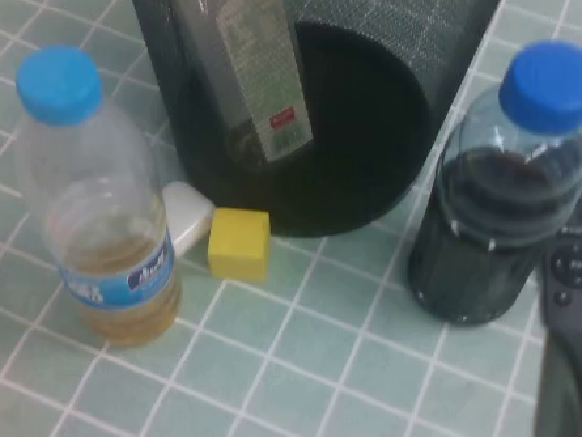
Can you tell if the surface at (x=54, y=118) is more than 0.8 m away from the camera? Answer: no
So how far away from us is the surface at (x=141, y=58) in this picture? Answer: 0.75 m
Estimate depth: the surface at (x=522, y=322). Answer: 0.56 m
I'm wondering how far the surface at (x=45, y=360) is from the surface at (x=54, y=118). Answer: 0.25 m
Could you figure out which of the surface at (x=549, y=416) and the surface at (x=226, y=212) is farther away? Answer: the surface at (x=226, y=212)
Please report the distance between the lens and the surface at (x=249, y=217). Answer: 0.58 m
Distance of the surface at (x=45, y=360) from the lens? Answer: 0.57 m
